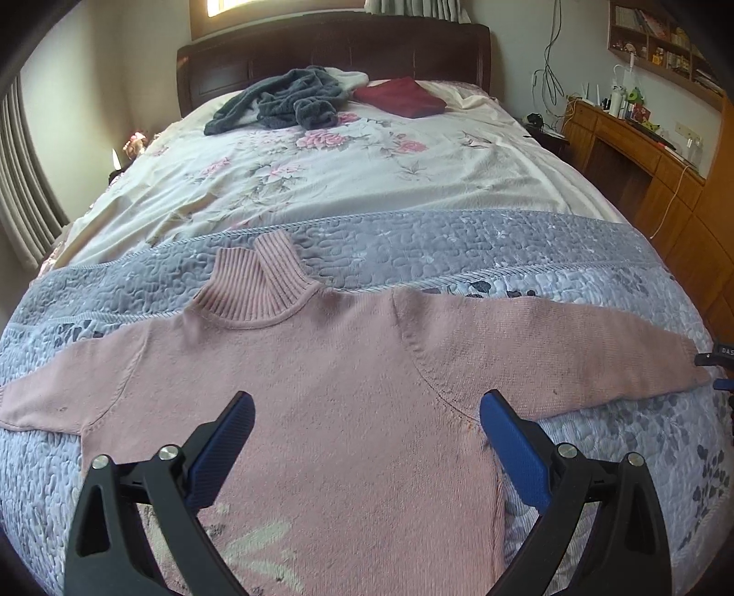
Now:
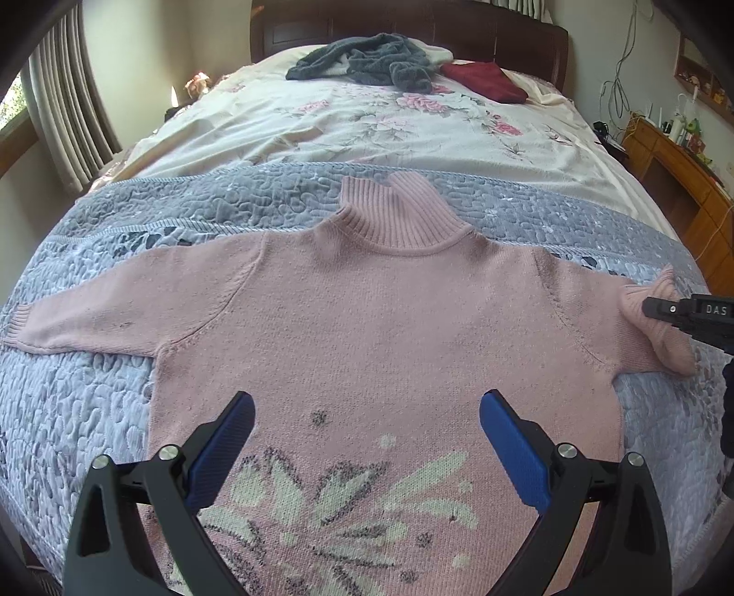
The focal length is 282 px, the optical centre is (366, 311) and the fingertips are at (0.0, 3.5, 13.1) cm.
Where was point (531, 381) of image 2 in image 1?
[369, 453]
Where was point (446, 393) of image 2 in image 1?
[272, 468]
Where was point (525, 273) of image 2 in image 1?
[380, 325]
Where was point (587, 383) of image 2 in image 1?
[450, 449]
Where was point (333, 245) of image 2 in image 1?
[194, 328]
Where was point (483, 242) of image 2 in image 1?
[333, 298]
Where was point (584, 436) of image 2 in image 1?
[441, 514]
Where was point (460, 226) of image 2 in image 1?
[306, 287]
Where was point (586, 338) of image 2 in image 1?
[456, 391]
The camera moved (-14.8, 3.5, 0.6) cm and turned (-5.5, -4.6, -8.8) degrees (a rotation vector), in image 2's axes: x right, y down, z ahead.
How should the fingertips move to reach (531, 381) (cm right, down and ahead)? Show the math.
Same point in image 1: (369, 453)
Lens distortion: too large to triangulate
Estimated depth ≈ 22.0 cm
Right of the camera ≈ 15.0 cm
Down from the camera ≈ 6.4 cm
From the fingertips = (right, down, depth) − fingertips = (15.0, 6.4, 22.0) − (0.0, 3.5, 13.1) = (15.0, 2.9, 8.9) cm
Between the fingers? no
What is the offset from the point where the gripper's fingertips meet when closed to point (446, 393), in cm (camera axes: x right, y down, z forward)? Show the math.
Same point in image 1: (272, 468)
Lens distortion: too large to triangulate
Estimated depth ≈ 22.0 cm
Right of the camera ≈ 6.5 cm
Down from the camera ≈ 6.7 cm
From the fingertips = (right, down, depth) − fingertips = (6.5, 6.7, 22.0) − (0.0, 3.5, 13.1) = (6.5, 3.2, 8.9) cm
Between the fingers? no
